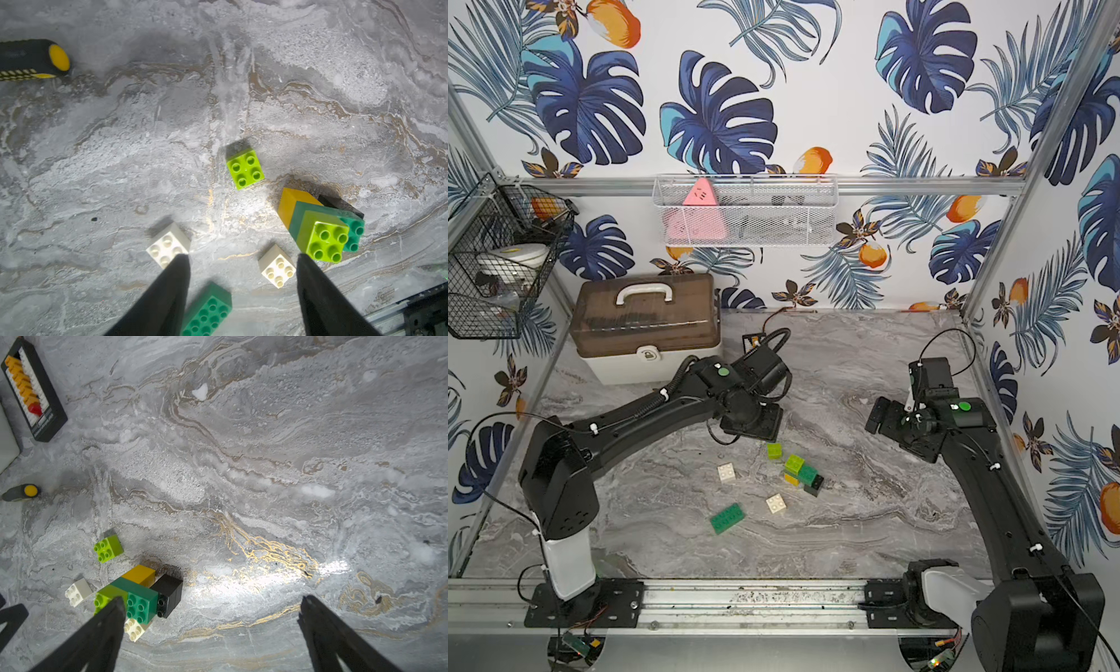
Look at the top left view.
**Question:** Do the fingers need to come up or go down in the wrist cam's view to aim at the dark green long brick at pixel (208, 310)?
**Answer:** down

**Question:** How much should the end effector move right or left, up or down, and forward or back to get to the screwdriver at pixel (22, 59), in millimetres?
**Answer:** left: 174 millimetres; up: 88 millimetres; forward: 104 millimetres

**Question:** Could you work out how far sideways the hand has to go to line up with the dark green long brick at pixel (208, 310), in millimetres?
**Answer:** left: 41 millimetres

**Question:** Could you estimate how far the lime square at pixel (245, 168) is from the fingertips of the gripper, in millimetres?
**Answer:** 107 millimetres

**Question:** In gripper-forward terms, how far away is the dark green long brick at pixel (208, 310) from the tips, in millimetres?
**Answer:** 61 millimetres

